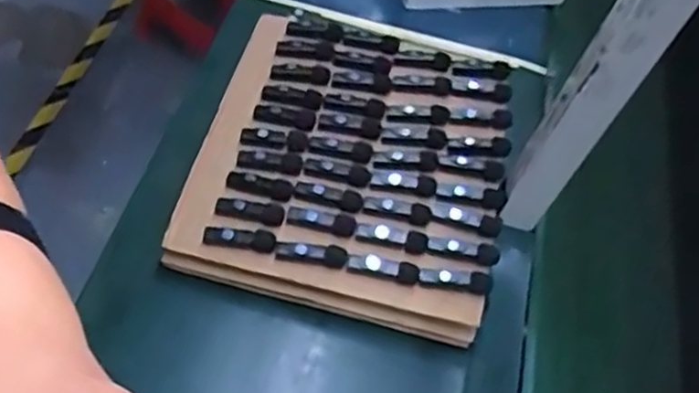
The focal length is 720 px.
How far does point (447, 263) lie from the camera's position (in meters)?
0.659

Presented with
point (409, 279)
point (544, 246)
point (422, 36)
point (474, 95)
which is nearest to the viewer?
point (409, 279)

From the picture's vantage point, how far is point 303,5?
937mm

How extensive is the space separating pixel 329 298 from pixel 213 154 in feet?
0.627

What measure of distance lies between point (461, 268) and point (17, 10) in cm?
157.3

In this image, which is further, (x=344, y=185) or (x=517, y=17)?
(x=517, y=17)

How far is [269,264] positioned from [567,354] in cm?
29.4

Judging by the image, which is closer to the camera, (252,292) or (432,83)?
(252,292)

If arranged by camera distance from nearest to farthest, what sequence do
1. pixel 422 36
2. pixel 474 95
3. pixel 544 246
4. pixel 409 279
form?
pixel 409 279 → pixel 544 246 → pixel 474 95 → pixel 422 36

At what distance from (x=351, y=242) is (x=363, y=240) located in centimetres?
1.2

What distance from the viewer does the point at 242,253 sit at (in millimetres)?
650

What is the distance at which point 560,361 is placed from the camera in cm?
69.3

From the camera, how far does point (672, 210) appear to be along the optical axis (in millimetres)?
685

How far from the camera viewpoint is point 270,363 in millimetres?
636

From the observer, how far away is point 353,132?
0.744 metres

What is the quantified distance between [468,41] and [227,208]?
0.419 metres

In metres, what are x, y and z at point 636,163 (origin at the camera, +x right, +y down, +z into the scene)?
(0.252, -0.029, 0.662)

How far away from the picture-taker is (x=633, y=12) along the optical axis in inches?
21.76

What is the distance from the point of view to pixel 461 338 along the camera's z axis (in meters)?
0.654

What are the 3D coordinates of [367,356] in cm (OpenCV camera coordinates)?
(1.5, 14.6, 65.4)

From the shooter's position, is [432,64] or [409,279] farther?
[432,64]

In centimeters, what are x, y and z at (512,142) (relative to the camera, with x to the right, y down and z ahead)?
(16.3, -5.5, 74.7)

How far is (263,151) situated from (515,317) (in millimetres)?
294
